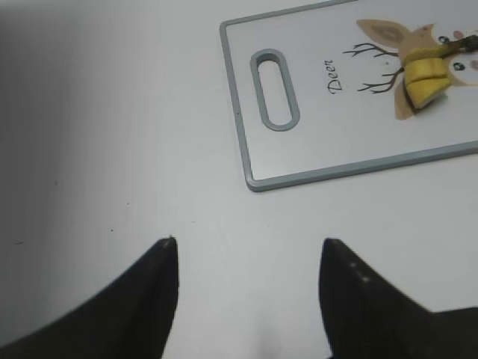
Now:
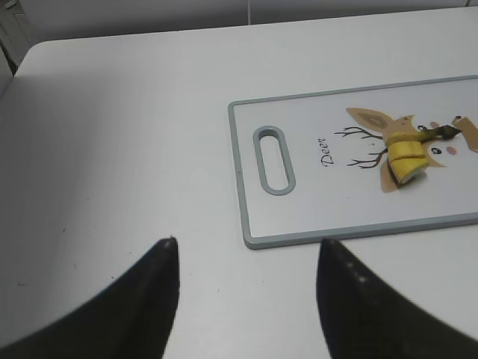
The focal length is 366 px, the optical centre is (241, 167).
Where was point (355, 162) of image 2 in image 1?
[366, 87]
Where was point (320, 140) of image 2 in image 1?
[326, 62]
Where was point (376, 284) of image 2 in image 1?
on the gripper
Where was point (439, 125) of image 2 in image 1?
[464, 35]
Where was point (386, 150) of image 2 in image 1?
[402, 70]
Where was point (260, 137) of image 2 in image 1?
[258, 64]
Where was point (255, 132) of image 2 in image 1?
[252, 57]
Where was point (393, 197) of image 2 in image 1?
[409, 125]
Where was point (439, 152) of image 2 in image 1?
[462, 67]
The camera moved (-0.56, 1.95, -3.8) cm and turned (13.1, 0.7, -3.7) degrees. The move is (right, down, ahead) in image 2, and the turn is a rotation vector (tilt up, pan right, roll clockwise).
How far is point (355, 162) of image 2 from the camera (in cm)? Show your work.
Same point in image 1: (366, 87)
Lens distortion: small
Without the rotation = (366, 87) rotated by (-13.1, -0.7, 3.7) degrees = (361, 180)
Parallax in y = 180 − 162 = 18 px
Pixels from centre = 180 − 167 = 13 px
Depth = (focal length × move down − pixels from centre × move ahead) / parallax = (366 × 1.95 − 13 × (-3.8)) / 18 = (713.7 − (-49.4)) / 18 = 763.1 / 18 = 42.4 cm
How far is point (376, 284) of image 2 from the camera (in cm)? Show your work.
Same point in image 1: it moves with the camera, so can't triangulate
Estimated depth ≈ 8.8 cm
